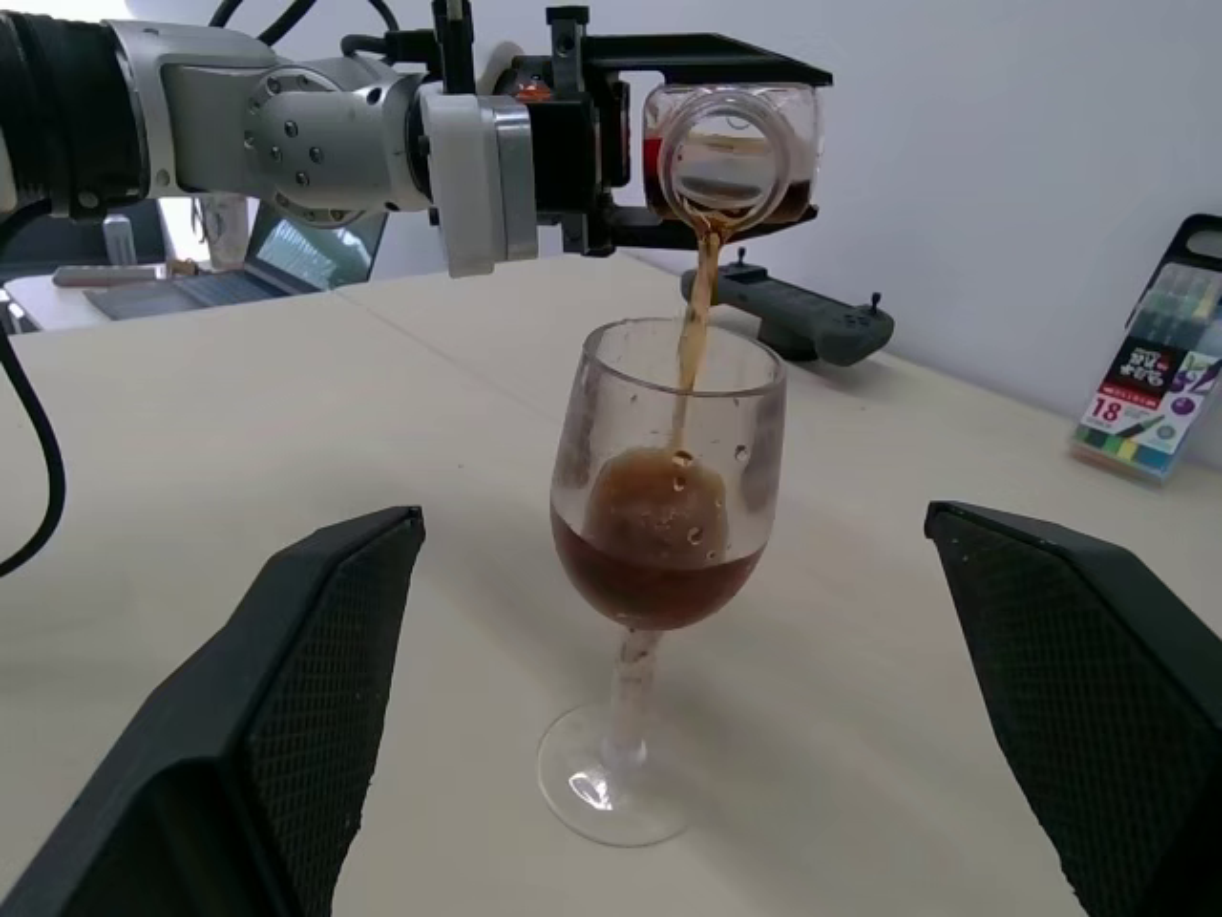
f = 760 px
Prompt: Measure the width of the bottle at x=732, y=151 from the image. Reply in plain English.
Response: Close to 0.057 meters.

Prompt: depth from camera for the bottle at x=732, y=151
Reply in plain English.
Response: It's roughly 0.237 meters from the lens.

